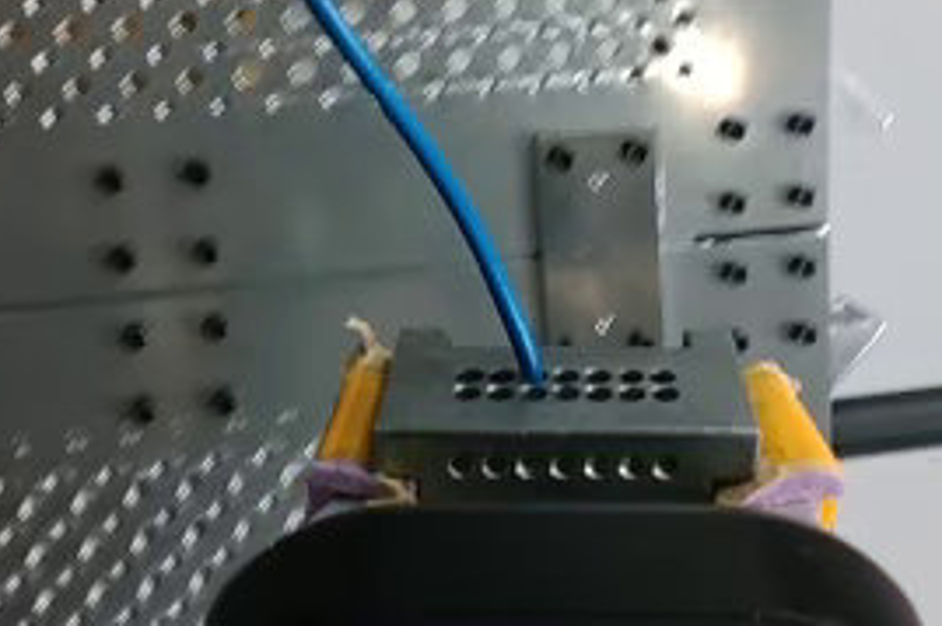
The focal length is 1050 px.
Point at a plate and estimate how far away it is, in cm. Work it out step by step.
Position in the image: (600, 236)
Endpoints: (537, 252), (656, 247)
Span in pixels = √((656 - 537)² + (252 - 247)²) = 119 px
Real span ≈ 5.0 cm
Distance from the camera = focal length · real span / span in pixels = 1050 · 5.0 / 119 = 44.1 cm
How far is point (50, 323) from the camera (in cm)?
40.6
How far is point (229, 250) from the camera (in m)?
0.412
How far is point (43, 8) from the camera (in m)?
0.384
